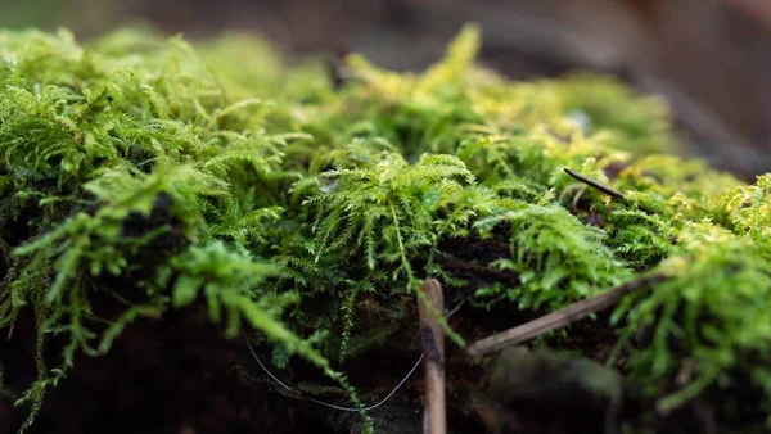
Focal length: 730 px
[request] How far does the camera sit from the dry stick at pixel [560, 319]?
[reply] Approx. 13.5 centimetres
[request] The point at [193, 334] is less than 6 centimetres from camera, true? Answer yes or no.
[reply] No
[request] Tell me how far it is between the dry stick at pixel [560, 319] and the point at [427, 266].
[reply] Approx. 2.8 centimetres
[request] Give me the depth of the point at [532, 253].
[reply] Approx. 14.2 centimetres
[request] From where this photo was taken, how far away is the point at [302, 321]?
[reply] Approx. 15.1 centimetres
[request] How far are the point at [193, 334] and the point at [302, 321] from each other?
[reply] Approx. 2.2 centimetres
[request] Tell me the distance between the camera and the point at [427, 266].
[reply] Approx. 14.7 centimetres
